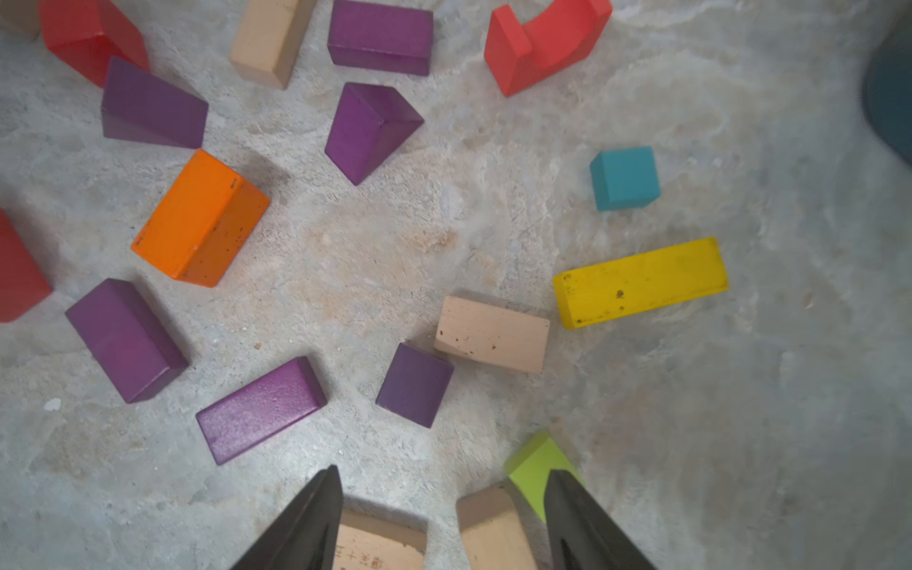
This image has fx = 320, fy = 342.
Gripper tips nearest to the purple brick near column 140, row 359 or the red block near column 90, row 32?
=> the purple brick
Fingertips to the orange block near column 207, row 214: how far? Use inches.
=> 6.4 inches
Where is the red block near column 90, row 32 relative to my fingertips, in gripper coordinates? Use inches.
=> left 7.4 inches / up 5.0 inches / forward 5.6 inches
